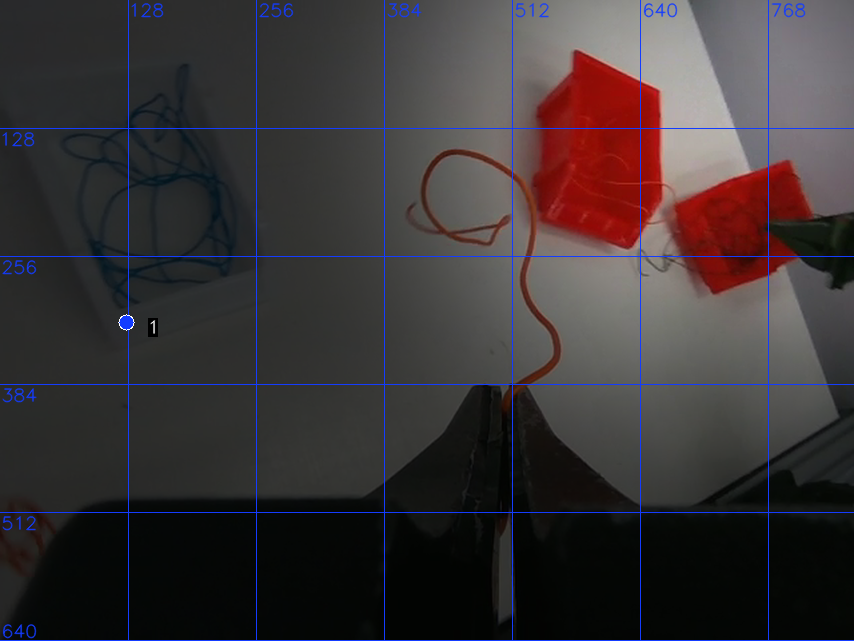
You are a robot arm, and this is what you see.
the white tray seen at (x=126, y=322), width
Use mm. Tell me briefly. The white tray seen at (x=126, y=322): about 118 millimetres.
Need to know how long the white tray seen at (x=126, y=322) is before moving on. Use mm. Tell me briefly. close to 183 millimetres
